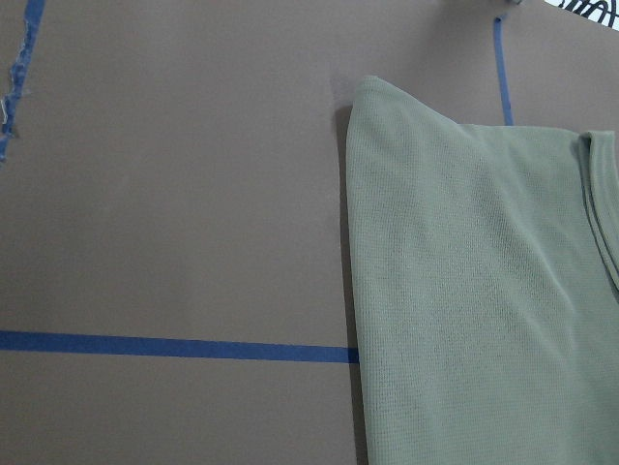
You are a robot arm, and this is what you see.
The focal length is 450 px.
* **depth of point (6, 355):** 9.2 in.
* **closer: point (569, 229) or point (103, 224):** Point (103, 224).
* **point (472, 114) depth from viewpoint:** 16.2 in.
